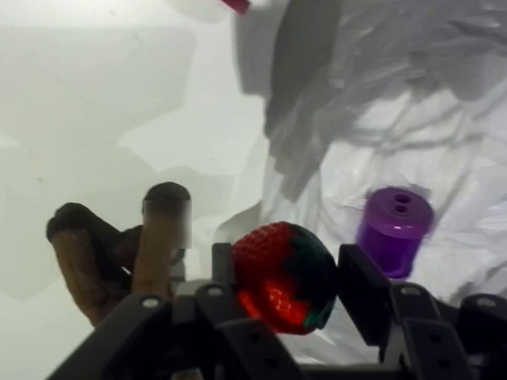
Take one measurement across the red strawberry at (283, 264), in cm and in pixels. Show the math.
Real size ≈ 4.4 cm
Edge pixels: (279, 222), (292, 334)
Apparent size = √((292 − 279)² + (334 − 222)²) = 113 px
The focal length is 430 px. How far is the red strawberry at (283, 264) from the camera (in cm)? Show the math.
Depth = focal length × real size / apparent size = 430 × 4.4 / 113 = 16.7 cm
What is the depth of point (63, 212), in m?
0.320
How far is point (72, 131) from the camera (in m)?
0.286
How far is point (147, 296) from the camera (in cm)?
11.9
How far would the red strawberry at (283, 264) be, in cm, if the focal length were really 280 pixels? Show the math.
Depth = focal length × real size / apparent size = 280 × 4.4 / 113 = 10.9 cm
